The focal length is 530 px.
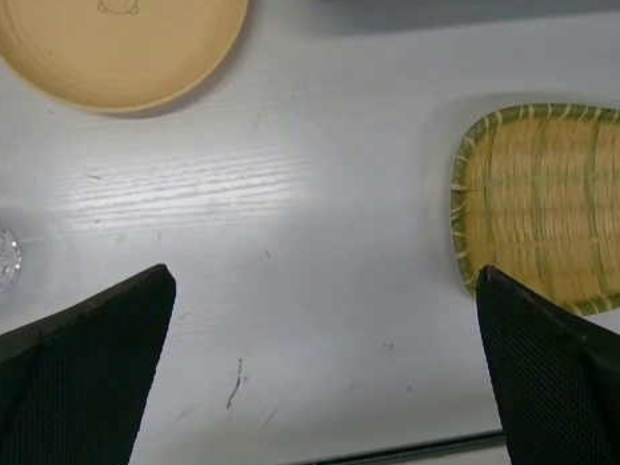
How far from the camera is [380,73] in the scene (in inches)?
16.08

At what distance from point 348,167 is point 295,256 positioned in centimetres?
8.2

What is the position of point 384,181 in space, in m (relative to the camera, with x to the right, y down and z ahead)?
(0.060, -0.040, 0.414)

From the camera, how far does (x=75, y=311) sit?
0.110 m

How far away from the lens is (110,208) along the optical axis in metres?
0.407

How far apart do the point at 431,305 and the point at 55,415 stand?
359 millimetres

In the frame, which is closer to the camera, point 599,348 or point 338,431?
point 599,348

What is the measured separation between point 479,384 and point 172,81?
0.340 metres

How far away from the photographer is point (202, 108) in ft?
1.331

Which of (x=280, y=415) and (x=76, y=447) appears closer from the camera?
(x=76, y=447)

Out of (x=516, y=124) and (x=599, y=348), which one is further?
(x=516, y=124)

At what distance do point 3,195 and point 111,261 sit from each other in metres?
0.093

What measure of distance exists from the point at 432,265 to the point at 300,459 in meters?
0.187

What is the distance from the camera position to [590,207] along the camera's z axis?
0.410 m

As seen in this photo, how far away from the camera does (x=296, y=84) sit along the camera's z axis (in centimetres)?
40.7

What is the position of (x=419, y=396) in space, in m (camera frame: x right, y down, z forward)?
(0.089, 0.133, 0.424)

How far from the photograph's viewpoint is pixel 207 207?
410 millimetres

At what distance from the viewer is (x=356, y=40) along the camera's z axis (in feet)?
1.334

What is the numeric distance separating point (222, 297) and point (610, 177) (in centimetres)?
32.5

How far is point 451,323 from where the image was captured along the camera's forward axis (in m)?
0.422

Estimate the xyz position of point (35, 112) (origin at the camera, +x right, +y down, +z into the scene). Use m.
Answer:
(-0.206, -0.091, 0.401)
